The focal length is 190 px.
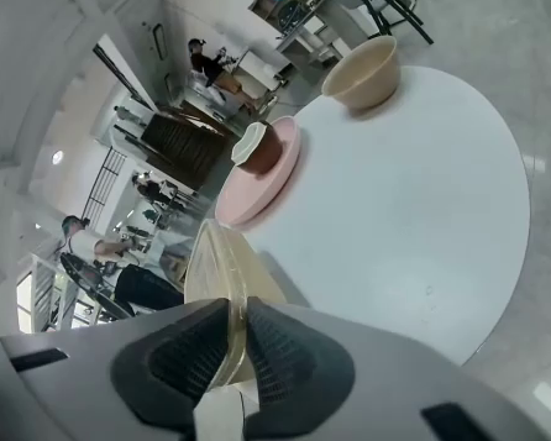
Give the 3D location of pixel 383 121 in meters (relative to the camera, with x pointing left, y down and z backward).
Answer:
(-0.133, -0.114, -0.200)

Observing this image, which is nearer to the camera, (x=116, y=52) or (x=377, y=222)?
(x=377, y=222)

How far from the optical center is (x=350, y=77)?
24.4cm

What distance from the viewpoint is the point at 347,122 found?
25.2 centimetres

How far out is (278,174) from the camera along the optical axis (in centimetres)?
29.3

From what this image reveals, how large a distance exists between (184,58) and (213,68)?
252.1cm

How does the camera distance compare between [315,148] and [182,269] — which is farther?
[182,269]

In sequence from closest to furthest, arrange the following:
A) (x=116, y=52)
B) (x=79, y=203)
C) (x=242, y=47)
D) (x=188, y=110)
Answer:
(x=116, y=52) < (x=242, y=47) < (x=188, y=110) < (x=79, y=203)

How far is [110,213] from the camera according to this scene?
5.797 metres

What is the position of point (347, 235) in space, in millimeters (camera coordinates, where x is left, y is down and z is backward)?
(-69, 14, -180)

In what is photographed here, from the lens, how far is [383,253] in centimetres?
14.6

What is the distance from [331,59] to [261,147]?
305.8cm

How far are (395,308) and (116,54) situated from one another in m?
4.136

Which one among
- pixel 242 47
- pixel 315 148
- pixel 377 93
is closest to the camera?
pixel 377 93

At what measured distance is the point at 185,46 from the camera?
3094mm

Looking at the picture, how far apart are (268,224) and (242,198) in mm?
139

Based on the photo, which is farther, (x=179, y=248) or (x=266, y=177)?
(x=179, y=248)

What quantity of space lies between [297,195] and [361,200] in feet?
0.335

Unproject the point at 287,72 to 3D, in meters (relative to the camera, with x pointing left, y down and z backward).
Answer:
(-0.309, -2.580, -2.790)

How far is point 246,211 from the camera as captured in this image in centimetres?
30.9

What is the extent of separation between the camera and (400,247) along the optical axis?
5.43 inches

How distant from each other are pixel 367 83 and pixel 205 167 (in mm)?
4775

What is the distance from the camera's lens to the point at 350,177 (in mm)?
210
